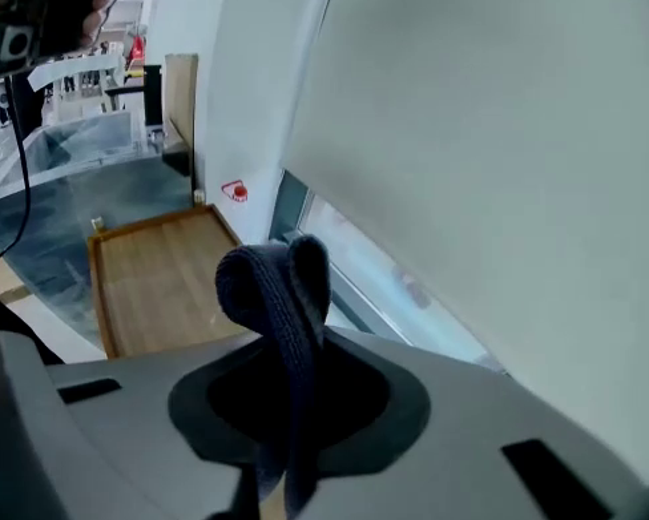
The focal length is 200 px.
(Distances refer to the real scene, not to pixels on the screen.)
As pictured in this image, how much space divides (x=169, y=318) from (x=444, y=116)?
1.780 feet

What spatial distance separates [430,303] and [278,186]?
2.394ft

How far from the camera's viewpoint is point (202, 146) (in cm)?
36.9

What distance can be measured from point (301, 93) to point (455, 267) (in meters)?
0.509

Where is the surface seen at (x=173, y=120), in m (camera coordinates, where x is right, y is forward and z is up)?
(-0.452, 0.412, 0.408)

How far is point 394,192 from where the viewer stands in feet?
1.132

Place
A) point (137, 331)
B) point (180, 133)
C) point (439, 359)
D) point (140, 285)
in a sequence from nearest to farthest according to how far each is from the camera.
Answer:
1. point (439, 359)
2. point (137, 331)
3. point (140, 285)
4. point (180, 133)

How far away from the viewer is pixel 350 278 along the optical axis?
775mm

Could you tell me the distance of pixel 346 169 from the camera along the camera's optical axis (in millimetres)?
394

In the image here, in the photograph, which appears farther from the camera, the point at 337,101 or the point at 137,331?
the point at 337,101

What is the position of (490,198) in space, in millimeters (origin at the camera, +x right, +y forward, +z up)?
(248, 244, 82)

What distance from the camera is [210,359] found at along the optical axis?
0.069 meters

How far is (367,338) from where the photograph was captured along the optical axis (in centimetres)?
9.3

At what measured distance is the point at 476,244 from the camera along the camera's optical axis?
0.921ft

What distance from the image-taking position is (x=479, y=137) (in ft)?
0.718

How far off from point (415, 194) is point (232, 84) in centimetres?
43.1

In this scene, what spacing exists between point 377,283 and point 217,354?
0.787m

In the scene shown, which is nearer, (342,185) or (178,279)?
(178,279)

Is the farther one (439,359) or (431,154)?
(431,154)

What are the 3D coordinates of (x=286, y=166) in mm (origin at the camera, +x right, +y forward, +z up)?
(-105, 514, 261)

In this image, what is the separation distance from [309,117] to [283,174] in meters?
0.211

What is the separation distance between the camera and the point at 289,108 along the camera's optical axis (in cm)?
43.0

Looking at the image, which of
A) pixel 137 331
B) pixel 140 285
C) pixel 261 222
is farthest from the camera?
pixel 261 222
